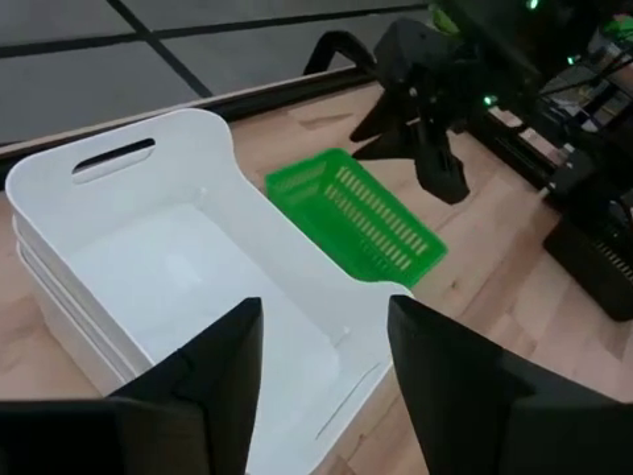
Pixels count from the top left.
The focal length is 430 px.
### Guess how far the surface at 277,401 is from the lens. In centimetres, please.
approximately 26.7 centimetres

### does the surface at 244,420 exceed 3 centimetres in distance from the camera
yes

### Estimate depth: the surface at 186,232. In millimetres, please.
approximately 302 millimetres

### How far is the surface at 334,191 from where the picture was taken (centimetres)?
approximately 42.5 centimetres

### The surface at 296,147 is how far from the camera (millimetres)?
approximately 502 millimetres

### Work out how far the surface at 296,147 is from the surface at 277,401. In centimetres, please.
approximately 31.5 centimetres

